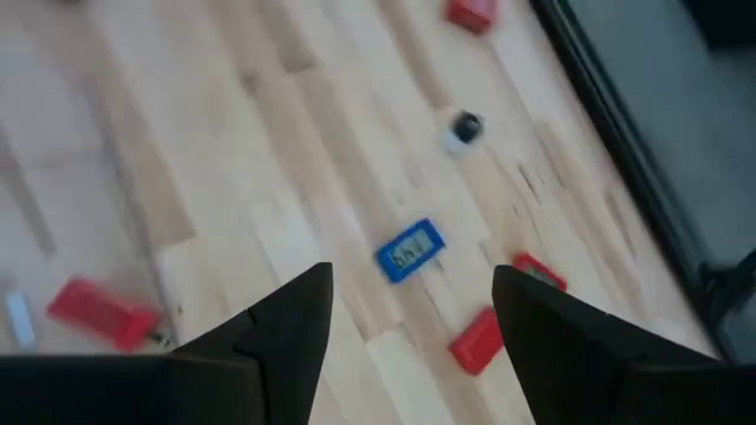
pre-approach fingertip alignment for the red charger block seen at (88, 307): 7.7 inches left, then 3.3 inches down
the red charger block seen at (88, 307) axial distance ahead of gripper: 4.3 inches
